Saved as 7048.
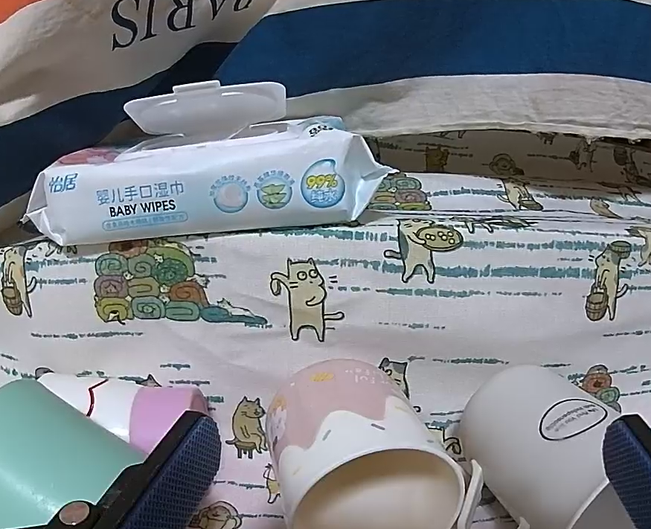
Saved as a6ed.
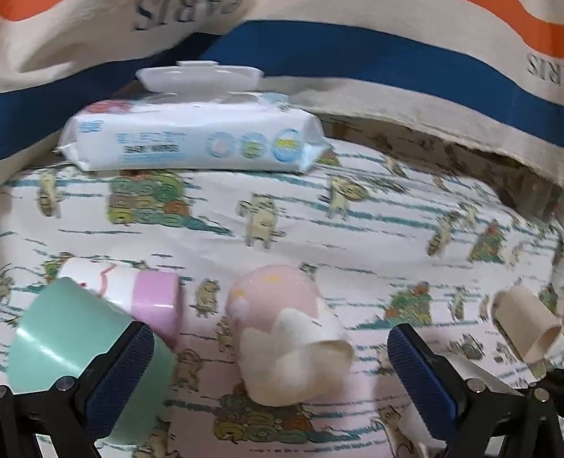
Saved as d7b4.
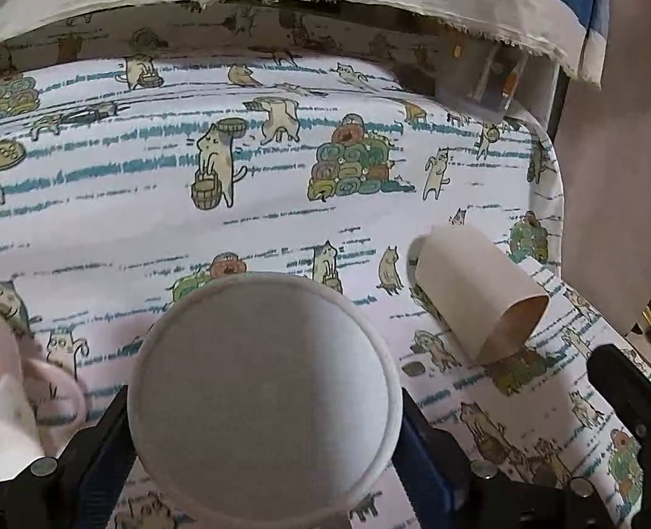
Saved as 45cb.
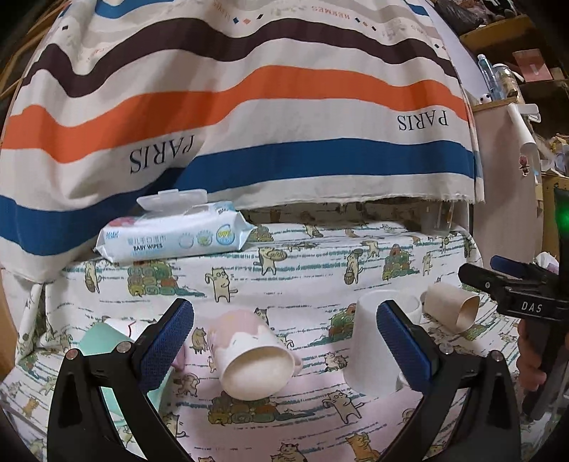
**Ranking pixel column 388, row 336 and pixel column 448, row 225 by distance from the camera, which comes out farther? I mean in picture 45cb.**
Pixel column 448, row 225

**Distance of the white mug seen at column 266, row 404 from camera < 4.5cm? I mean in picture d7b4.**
No

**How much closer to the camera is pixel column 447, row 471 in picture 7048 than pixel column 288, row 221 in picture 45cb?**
26.6cm

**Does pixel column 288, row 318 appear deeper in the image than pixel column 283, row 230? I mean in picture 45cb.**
No

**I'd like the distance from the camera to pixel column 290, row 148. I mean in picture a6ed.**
20.8cm

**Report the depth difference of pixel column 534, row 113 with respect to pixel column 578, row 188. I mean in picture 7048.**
-6.1cm

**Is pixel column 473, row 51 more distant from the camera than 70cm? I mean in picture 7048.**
No

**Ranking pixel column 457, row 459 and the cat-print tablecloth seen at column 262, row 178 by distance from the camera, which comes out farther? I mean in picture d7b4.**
The cat-print tablecloth seen at column 262, row 178

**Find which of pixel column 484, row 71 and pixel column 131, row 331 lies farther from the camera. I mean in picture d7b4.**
Pixel column 484, row 71

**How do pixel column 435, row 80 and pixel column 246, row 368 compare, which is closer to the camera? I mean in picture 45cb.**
Pixel column 246, row 368

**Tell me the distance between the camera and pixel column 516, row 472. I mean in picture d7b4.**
19.5cm

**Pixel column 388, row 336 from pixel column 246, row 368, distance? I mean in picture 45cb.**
20.6cm

